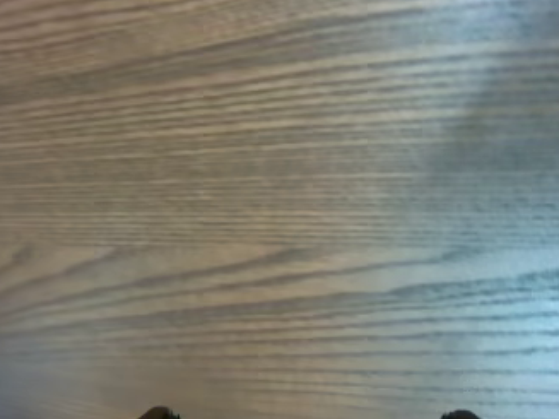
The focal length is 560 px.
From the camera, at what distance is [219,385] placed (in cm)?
30.9

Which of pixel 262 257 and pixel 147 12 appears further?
pixel 262 257

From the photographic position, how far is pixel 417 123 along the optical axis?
7.86 inches

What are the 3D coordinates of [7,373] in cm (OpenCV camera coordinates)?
(-20.0, 12.2, 41.3)

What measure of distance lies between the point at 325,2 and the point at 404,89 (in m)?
0.041

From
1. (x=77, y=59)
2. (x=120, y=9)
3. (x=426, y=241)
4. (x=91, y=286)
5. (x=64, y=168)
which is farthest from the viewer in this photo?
(x=91, y=286)

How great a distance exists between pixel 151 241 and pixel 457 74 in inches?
6.76

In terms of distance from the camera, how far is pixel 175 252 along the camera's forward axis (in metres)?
0.282

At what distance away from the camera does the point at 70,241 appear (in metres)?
0.316

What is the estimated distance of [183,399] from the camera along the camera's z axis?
1.079 feet

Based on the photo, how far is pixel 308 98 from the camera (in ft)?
0.706

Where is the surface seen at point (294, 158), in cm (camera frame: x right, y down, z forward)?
(0.7, -2.1, 22.9)

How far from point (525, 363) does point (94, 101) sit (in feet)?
0.729

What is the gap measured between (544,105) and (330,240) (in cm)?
9.9

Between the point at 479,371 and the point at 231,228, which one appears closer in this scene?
the point at 479,371

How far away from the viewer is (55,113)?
0.918 feet

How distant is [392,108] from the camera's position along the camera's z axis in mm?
202

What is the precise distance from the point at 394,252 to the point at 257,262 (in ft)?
0.221

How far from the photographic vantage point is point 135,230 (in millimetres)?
288

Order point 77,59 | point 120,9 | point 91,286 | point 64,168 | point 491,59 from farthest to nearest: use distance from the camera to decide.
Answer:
point 91,286, point 64,168, point 77,59, point 120,9, point 491,59

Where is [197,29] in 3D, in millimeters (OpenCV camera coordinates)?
(-32, -71, 226)

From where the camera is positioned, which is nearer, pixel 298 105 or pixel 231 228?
pixel 298 105
